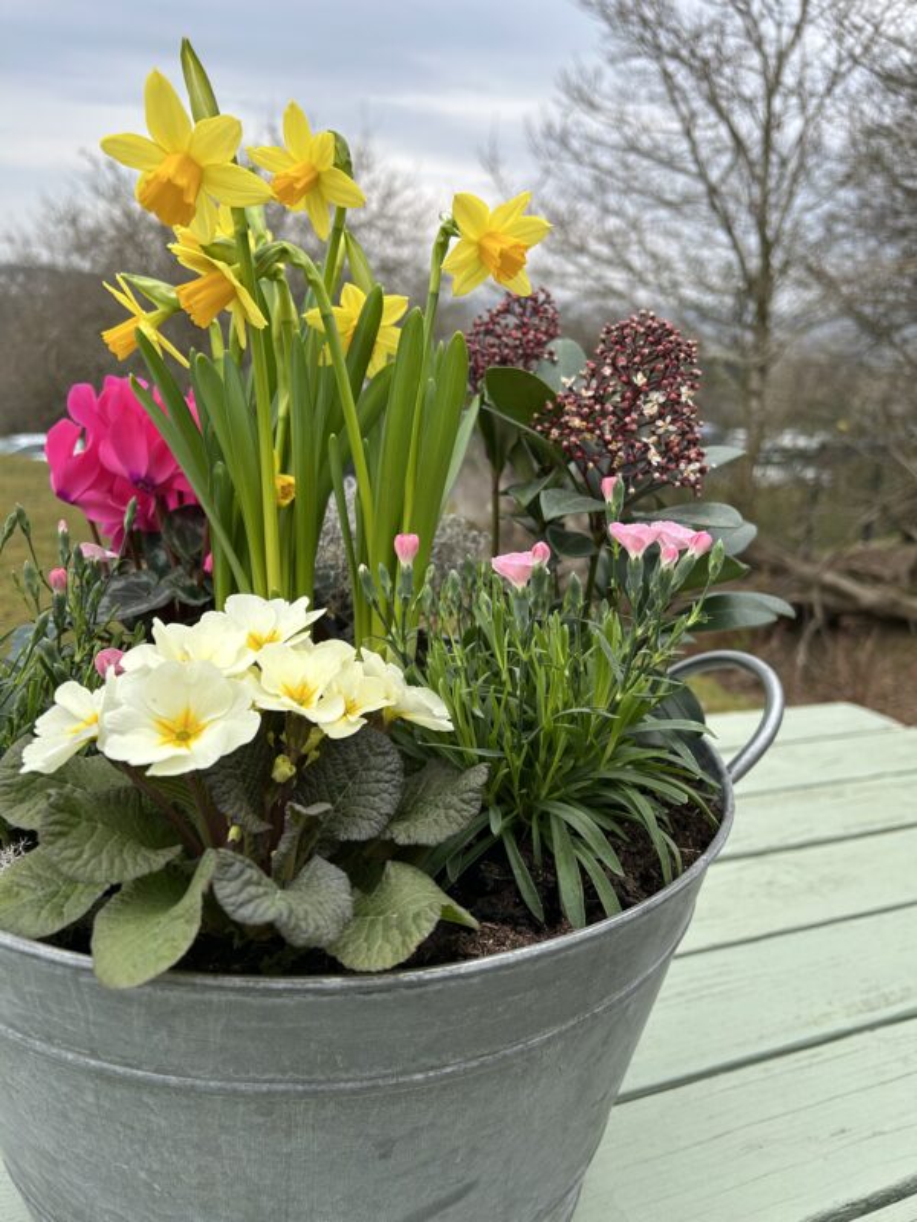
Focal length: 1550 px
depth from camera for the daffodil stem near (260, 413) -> Roughly 62.5cm.
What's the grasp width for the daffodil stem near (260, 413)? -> Probably around 0.5cm.
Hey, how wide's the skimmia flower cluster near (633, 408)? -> Looks like 6.4cm.
